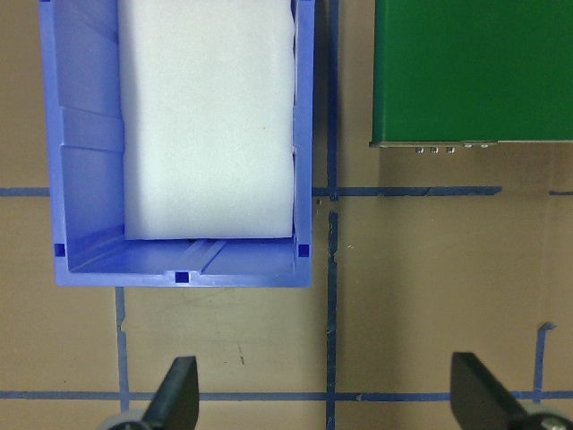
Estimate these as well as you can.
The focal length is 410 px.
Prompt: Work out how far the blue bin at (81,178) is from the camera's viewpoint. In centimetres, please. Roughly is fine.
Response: ~35 cm

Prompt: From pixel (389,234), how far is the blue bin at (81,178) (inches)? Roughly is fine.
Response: ~12 in

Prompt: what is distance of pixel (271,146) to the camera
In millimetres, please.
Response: ~415 mm

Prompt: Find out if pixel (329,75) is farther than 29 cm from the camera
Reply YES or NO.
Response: YES

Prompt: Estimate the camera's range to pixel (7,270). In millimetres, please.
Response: ~468 mm

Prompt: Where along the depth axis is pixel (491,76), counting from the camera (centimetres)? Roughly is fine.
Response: ~36 cm

